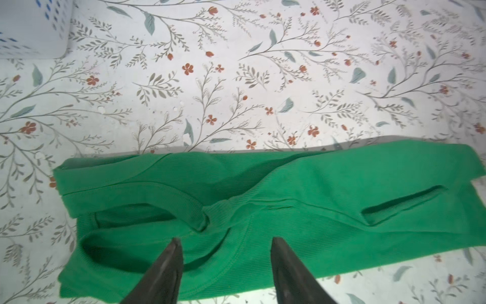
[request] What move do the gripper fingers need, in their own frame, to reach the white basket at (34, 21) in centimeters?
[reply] 20.1 centimeters left, then 12.2 centimeters up, then 15.6 centimeters forward.
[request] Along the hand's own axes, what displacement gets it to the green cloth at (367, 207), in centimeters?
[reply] 17.6 centimeters right, then 6.8 centimeters down, then 9.8 centimeters forward.
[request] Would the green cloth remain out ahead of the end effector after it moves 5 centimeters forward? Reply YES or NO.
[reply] YES.
